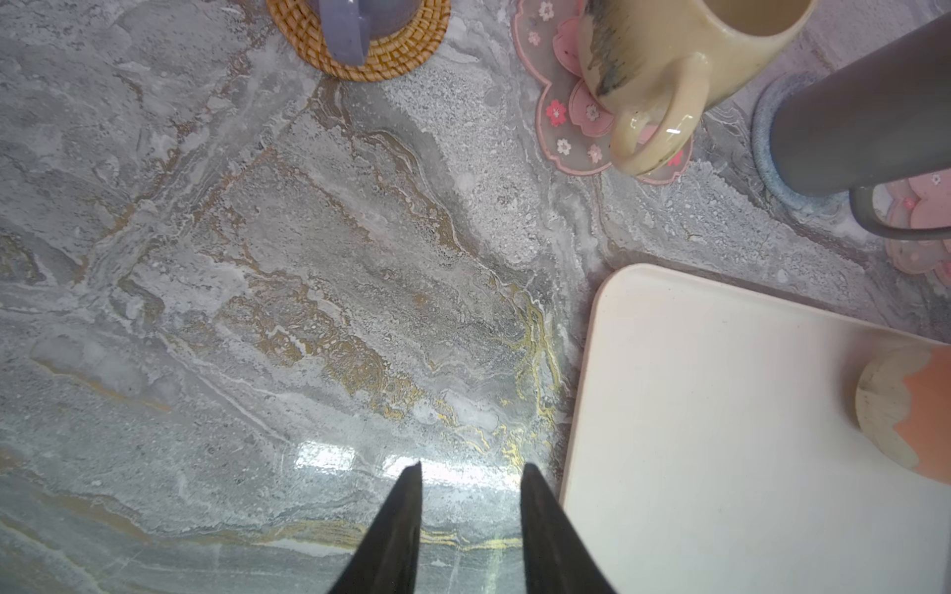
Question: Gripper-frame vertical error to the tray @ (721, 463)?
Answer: 12.9 cm down.

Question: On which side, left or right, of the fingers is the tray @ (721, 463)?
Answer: Right.

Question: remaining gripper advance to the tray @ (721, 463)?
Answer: ~10.3 cm.

